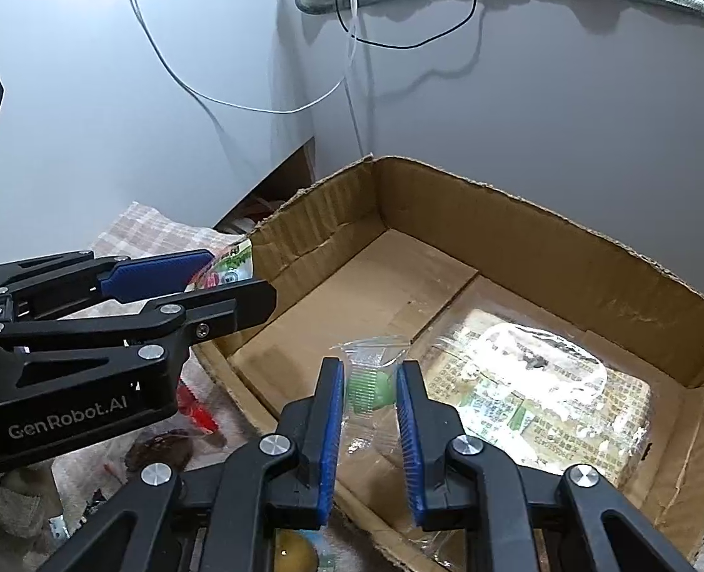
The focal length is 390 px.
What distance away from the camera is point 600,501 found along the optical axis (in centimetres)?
5.3

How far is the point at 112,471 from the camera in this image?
0.191m

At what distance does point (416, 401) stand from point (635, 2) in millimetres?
543

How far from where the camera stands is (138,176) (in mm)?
428

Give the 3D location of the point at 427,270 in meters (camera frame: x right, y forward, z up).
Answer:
(0.050, 0.253, 0.010)

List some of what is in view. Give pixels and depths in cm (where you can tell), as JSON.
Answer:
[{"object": "yellow jelly cup", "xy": [301, 561], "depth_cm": 13.9}, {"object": "clear wrapper", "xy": [370, 379]}]

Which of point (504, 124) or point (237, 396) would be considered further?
point (504, 124)

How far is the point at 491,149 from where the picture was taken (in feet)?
1.837

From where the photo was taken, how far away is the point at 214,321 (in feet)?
0.404

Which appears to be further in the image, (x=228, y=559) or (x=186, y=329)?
(x=186, y=329)

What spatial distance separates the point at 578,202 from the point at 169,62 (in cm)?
64.5

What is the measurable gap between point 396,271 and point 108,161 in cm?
37.5

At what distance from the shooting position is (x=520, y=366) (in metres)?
0.156

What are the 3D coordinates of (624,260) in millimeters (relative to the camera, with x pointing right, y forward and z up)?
(141, 163, 12)

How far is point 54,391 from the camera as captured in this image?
0.065 m

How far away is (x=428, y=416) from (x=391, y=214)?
0.677 ft

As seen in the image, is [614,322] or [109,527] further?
[614,322]

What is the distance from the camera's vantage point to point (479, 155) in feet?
1.908
